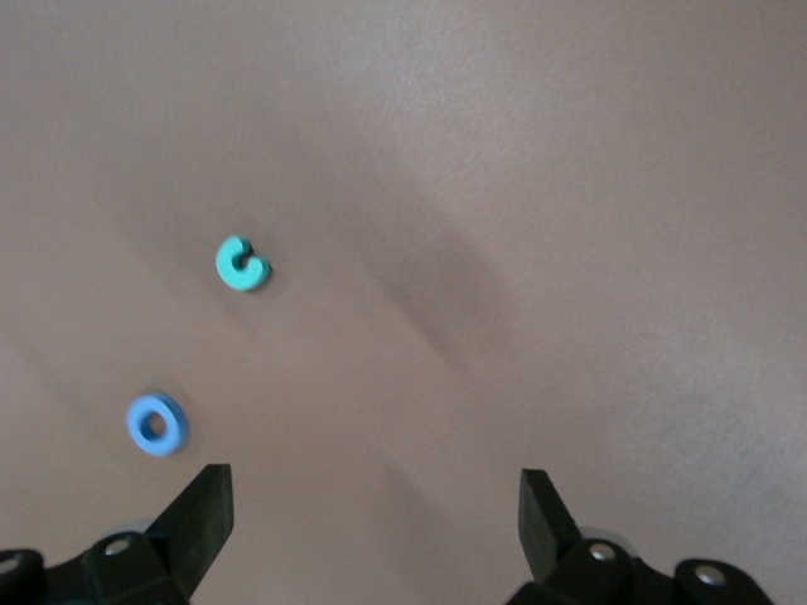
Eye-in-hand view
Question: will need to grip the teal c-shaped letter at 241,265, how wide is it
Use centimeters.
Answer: It's about 2.0 centimeters across.

